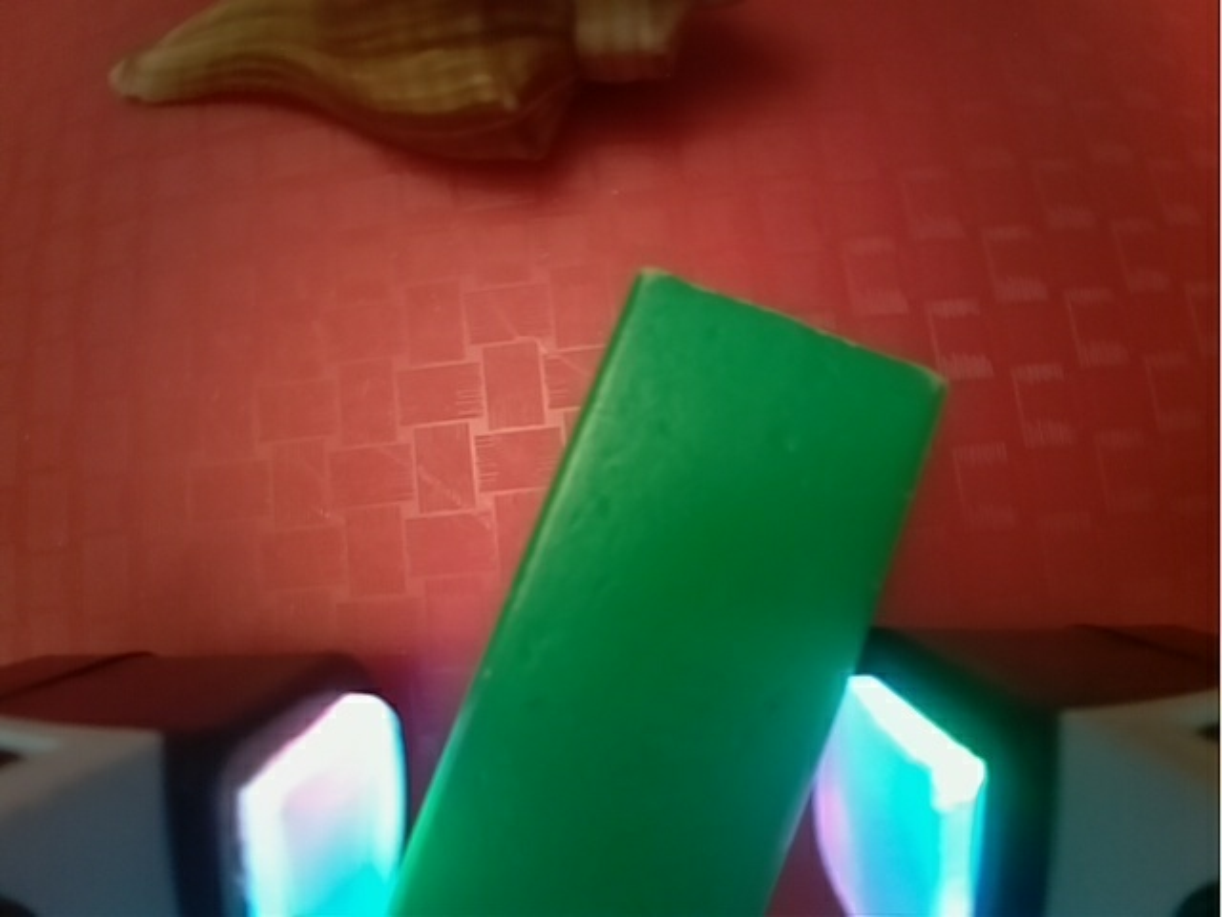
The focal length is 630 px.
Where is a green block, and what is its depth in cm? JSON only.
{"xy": [625, 772], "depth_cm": 4.8}
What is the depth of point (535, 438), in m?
0.07
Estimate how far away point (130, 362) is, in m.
0.07
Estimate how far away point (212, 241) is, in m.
0.07
